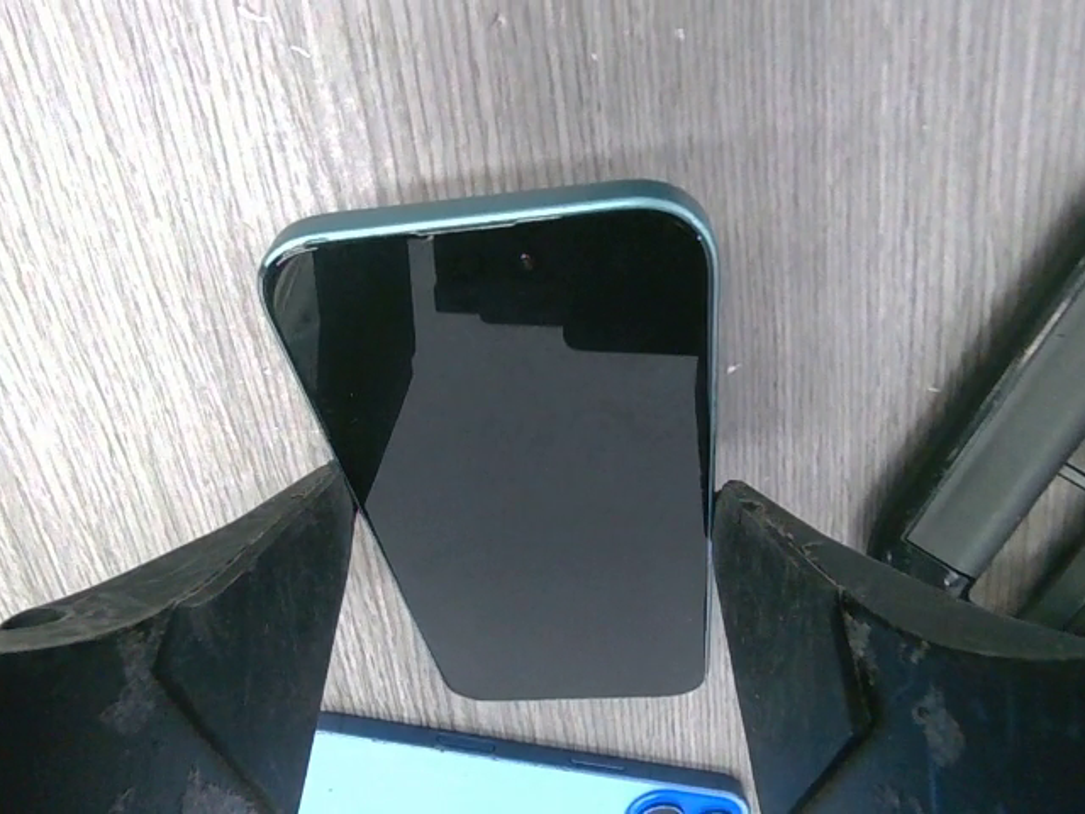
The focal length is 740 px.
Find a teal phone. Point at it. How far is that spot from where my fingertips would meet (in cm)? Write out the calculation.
Where the fingertips would meet: pixel (531, 492), depth ≈ 14.9 cm
Teal phone: pixel (495, 321), depth ≈ 11.4 cm
Forward = object depth − fingertip depth = 11.4 − 14.9 = -3.5 cm
Right of the fingertips ≈ -0.5 cm
Down from the fingertips ≈ -3.1 cm
Straight-line distance = √(forward² + right² + down²) = √((-3.5)² + (-0.5)² + (-3.1)²) = 4.7 cm
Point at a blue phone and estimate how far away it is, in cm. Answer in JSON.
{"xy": [385, 767], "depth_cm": 21.0}
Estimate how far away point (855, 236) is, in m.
0.18
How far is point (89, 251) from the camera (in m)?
0.16
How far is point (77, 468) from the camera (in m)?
0.17
